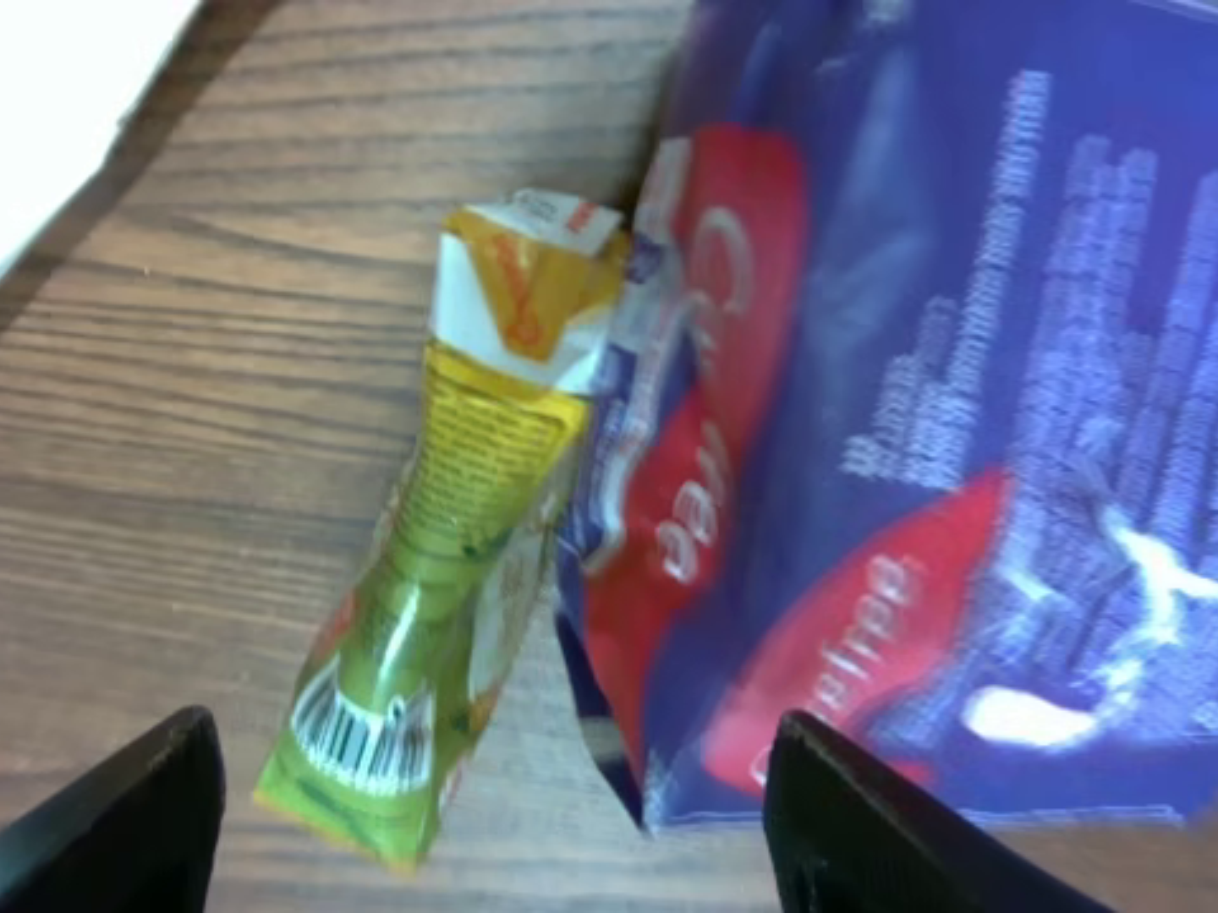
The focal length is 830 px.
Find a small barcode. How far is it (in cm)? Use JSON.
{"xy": [364, 746], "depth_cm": 15.8}
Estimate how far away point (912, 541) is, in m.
0.104
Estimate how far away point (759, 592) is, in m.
0.107
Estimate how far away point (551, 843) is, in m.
0.230
